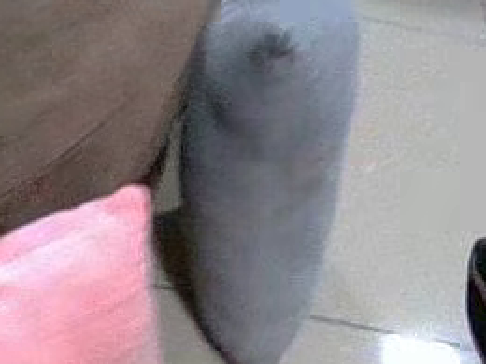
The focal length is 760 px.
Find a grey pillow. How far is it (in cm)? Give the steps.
Position in the image: (264, 137)
Opposite edges: (183, 134), (343, 163)
Size in the image = sqrt((343 - 183)^2 + (163 - 134)^2) = 163 px
Real size: about 13.9 cm
Distance from the camera = focal length * real size / size in the image = 760 * 13.9 / 163 = 64.8 cm
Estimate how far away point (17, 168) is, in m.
0.488
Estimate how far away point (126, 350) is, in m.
0.474
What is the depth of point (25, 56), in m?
0.502
